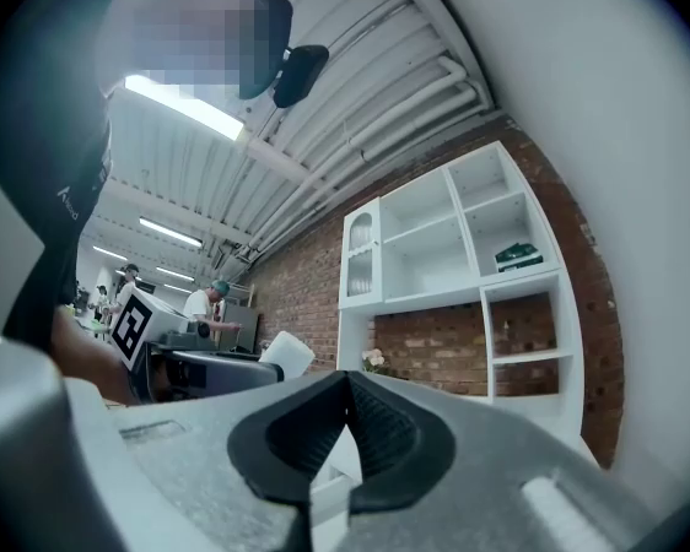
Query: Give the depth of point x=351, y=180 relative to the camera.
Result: The camera is 1.82 m from point x=351, y=180.
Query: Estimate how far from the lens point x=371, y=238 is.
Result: Looks like 1.06 m.
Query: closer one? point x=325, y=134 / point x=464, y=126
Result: Point x=464, y=126 is nearer the lens.
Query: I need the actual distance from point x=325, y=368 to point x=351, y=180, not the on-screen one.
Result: I get 1.83 m.
